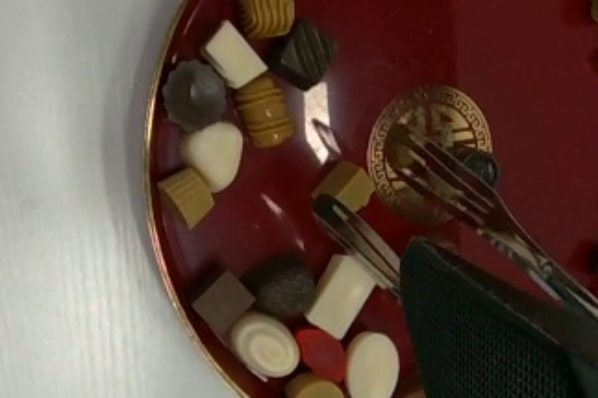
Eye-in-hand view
Which way should I slide the picture under the crop box to centre the gold emblem, left or right? Answer in JSON.
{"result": "left"}
Suppose the arm on whichever side of the frame is closer handles the gold emblem. Is that the right-side arm? Answer in JSON.
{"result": "yes"}
